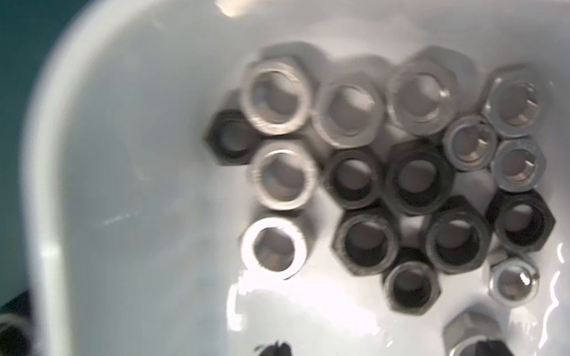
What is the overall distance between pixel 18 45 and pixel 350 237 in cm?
13.9

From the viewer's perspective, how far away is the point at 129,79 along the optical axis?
101 millimetres

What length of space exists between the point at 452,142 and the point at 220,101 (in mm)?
83

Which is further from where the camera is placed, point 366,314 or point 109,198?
point 366,314

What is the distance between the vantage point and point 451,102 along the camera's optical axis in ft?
0.40

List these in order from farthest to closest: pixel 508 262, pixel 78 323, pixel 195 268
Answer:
pixel 195 268 → pixel 508 262 → pixel 78 323

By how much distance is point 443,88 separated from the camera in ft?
0.40

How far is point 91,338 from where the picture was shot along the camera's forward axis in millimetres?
108

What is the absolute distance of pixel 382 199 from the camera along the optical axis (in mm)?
134

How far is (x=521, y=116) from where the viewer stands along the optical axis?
120mm

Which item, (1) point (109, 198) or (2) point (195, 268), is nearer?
(1) point (109, 198)

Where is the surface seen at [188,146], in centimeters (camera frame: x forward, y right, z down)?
(13.5, -3.0, -1.0)

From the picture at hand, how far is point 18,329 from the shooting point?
7.14 inches

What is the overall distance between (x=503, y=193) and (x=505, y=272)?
3.0 cm

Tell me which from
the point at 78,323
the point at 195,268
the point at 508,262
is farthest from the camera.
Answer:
the point at 195,268

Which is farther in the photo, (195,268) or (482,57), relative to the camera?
(195,268)

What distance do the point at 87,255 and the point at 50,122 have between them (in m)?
0.03

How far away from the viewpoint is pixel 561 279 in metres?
0.13

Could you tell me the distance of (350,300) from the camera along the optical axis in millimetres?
152

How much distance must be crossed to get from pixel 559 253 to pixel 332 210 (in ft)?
0.30

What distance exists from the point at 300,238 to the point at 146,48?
75mm

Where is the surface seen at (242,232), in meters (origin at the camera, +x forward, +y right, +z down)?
(0.155, -0.015, 0.019)

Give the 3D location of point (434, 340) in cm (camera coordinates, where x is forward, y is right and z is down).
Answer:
(14.7, 6.2, 6.3)
